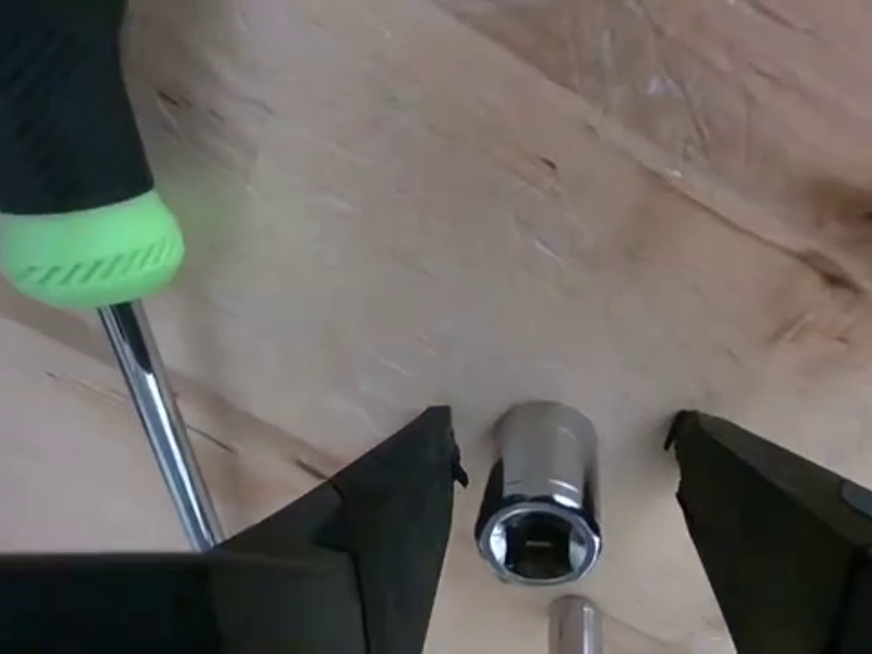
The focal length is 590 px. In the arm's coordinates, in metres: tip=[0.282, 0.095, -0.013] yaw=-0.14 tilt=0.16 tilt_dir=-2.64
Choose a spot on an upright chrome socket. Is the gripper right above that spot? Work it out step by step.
Upright chrome socket: at (538, 495)
Spot straight below the gripper: (574, 428)
Gap right in the picture ≈ -0.005 m
Gap up in the picture ≈ 0.000 m
Picture right, in the arm's axes = (cos(yaw), sin(yaw)) = (cos(-0.14), sin(-0.14)) = (0.990, -0.140)
Picture up, in the arm's axes = (-sin(yaw), cos(yaw)) = (0.140, 0.990)
Move = gap right * picture right + gap up * picture up = -0.005 * (0.990, -0.140) + 0.000 * (0.140, 0.990) = (-0.005, 0.001) m
New position = tip + move = (0.282, 0.095) + (-0.005, 0.001) = (0.277, 0.096) m
Distance to move = sqrt((-0.005)^2 + 0.001^2) = 0.005 m
Lined up (within 0.02 m)? 0.005 < 0.02, so yes
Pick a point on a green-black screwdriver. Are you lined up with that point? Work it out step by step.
Green-black screwdriver: at (53, 146)
Spot straight below the gripper: (574, 428)
Gap right in the picture ≈ -0.067 m
Gap up in the picture ≈ 0.053 m
Picture right, in the arm's axes = (cos(yaw), sin(yaw)) = (cos(-0.14), sin(-0.14)) = (0.990, -0.140)
Picture up, in the arm's axes = (-sin(yaw), cos(yaw)) = (0.140, 0.990)
Move = gap right * picture right + gap up * picture up = -0.067 * (0.990, -0.140) + 0.053 * (0.140, 0.990) = (-0.059, 0.062) m
New position = tip + move = (0.282, 0.095) + (-0.059, 0.062) = (0.223, 0.157) m
Distance to move = sqrt((-0.059)^2 + 0.062^2) = 0.086 m
Lined up (within 0.02 m)? 0.086 >= 0.02, so no
